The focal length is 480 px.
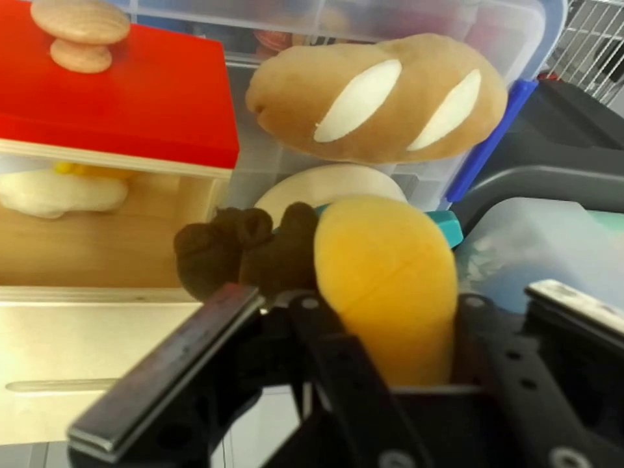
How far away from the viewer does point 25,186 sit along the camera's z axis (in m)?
0.224

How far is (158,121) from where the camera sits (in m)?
0.163

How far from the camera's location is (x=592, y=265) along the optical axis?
1.277ft

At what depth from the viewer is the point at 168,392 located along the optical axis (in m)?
0.090

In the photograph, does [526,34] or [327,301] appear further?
[526,34]

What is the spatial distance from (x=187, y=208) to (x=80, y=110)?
0.273 feet

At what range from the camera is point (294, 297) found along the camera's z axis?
130 mm

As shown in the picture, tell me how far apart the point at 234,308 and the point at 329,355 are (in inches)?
1.23

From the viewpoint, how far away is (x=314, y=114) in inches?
8.50

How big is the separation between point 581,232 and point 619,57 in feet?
1.538

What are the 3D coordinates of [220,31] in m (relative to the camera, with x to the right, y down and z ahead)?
(-0.045, -0.099, 0.230)

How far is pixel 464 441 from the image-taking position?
3.33 inches

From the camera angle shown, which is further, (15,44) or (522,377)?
(15,44)

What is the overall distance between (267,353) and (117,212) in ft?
0.673

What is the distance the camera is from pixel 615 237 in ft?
1.456

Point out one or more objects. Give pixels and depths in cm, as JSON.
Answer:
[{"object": "yellow plushie", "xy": [389, 260], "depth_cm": 13.3}, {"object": "bread plushie", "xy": [376, 97], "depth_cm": 21.5}, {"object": "white container", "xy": [324, 185], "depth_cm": 28.9}]

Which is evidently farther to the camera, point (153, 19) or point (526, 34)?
point (526, 34)

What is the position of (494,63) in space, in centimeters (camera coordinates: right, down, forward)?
(10.3, -9.7, 27.7)
